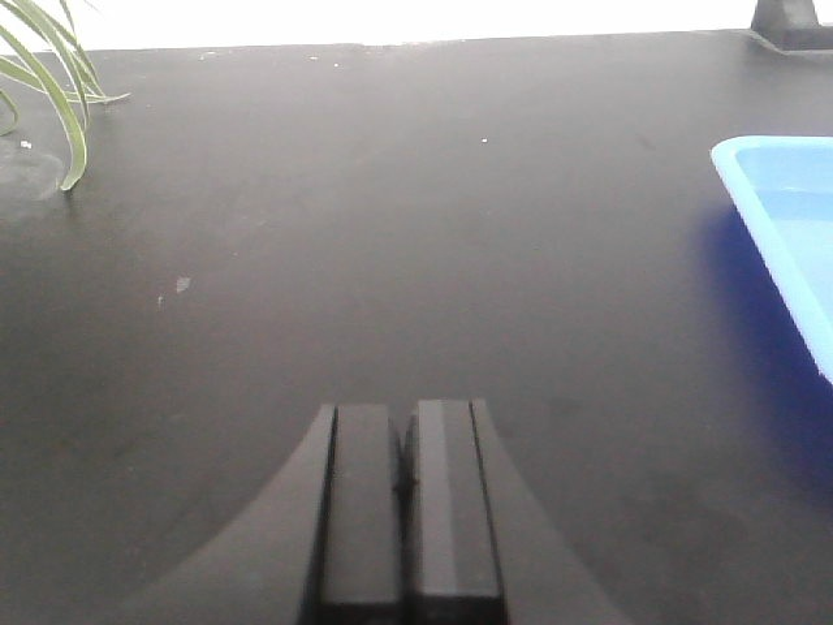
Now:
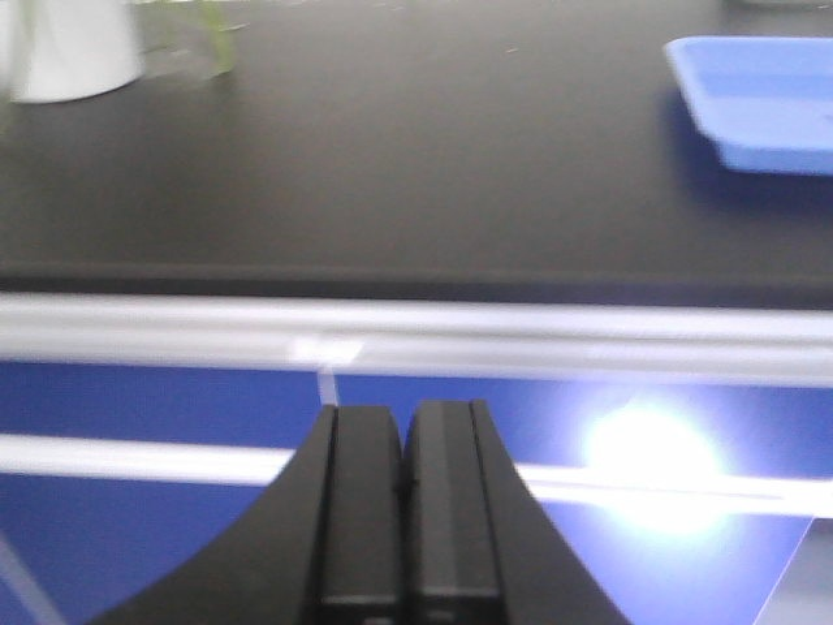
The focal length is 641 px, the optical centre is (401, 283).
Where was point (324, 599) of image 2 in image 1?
on the gripper
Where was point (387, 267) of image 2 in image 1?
out of view
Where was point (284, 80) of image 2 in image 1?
[154, 196]
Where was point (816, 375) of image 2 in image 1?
out of view
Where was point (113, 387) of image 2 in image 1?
out of view
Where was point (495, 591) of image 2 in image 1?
on the gripper
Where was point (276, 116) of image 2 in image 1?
[125, 275]
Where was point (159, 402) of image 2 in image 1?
out of view
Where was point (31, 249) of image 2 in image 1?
out of view
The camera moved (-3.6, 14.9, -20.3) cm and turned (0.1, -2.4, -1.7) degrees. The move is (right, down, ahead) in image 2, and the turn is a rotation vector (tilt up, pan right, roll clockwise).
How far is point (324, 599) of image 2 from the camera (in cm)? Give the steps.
Same point in image 1: it moves with the camera, so can't triangulate
Estimated depth ~ 7.7 cm
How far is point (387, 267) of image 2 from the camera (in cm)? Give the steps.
Same point in image 1: out of view, so can't triangulate
Estimated depth ~ 39.7 cm
